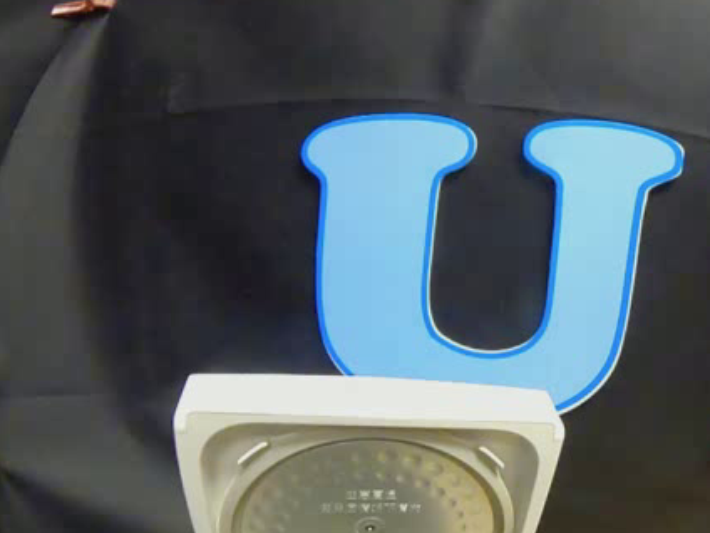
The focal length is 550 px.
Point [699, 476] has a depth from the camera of 14.8 inches.
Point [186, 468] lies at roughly 11.0 inches from the camera.
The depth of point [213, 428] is 10.7 inches.
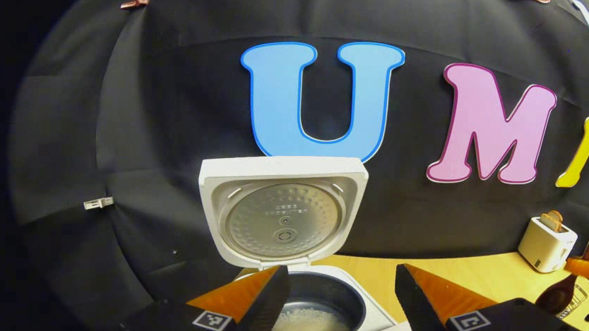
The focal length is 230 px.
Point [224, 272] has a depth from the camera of 26.9 inches.
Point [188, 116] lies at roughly 20.7 inches from the camera.
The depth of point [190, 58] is 18.4 inches.
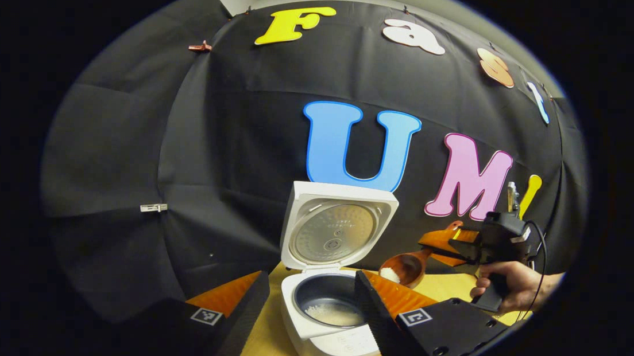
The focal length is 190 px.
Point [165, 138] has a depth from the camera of 17.0 inches.
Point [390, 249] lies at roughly 22.2 inches from the camera.
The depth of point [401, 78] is 17.1 inches.
